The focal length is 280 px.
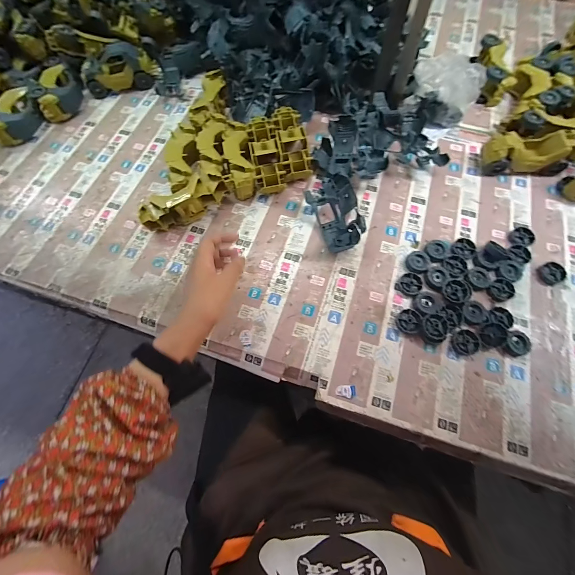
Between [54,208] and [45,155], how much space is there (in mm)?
162

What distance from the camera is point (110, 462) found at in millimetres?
264

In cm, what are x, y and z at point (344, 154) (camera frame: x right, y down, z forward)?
(11.3, -26.5, 55.6)

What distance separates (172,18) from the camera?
716mm

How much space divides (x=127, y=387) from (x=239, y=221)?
349 mm

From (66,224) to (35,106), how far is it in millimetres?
323

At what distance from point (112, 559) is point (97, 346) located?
2.488 feet

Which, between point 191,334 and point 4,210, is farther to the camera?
point 4,210

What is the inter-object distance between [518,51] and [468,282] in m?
0.734

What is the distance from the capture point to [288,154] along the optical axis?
53.1cm

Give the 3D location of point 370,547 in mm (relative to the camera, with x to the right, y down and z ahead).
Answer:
(89, 281, 301)

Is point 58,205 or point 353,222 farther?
point 58,205

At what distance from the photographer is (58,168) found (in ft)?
2.011

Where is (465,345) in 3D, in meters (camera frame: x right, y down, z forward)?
(0.275, 0.089, 0.430)

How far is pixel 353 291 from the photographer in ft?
1.549

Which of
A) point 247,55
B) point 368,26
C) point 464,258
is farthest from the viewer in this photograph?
point 247,55

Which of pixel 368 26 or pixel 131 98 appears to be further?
pixel 131 98

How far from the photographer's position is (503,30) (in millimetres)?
705

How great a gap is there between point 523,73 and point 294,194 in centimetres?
56.3

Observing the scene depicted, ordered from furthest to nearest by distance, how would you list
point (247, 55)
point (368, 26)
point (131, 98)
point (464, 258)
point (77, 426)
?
point (131, 98), point (247, 55), point (368, 26), point (464, 258), point (77, 426)

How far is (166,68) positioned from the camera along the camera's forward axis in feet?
2.288

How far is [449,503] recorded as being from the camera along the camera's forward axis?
1.442ft

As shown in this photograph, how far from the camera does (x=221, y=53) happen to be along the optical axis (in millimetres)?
606
